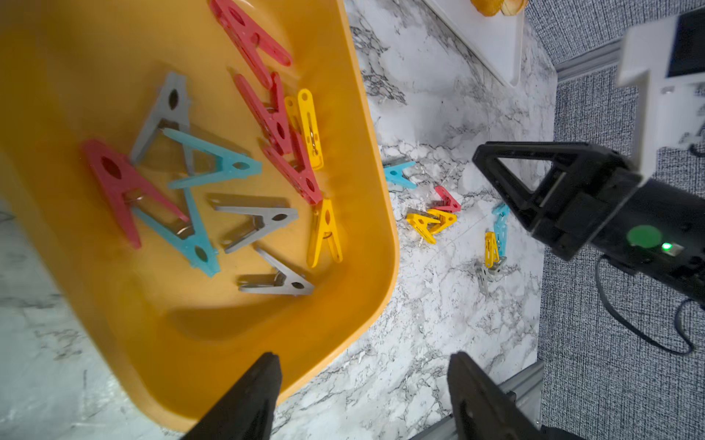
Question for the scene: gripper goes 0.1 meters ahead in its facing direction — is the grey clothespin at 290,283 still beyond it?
No.
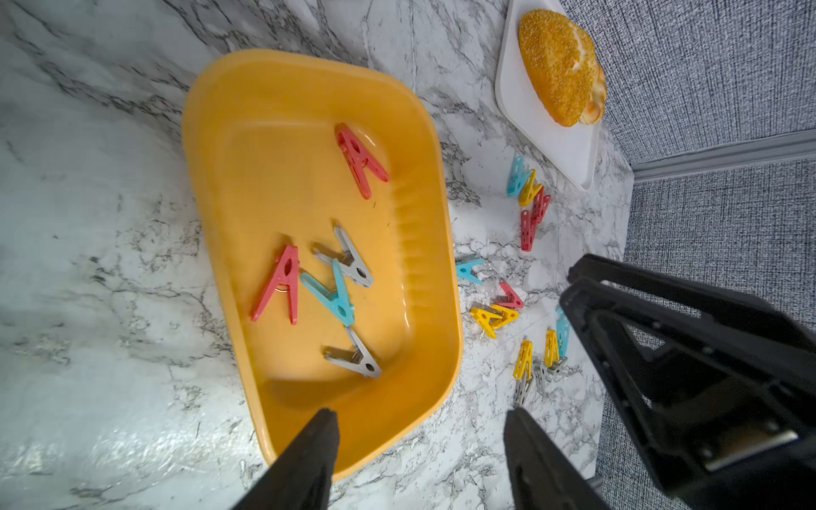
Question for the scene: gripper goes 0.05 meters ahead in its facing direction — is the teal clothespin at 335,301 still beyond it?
Yes.
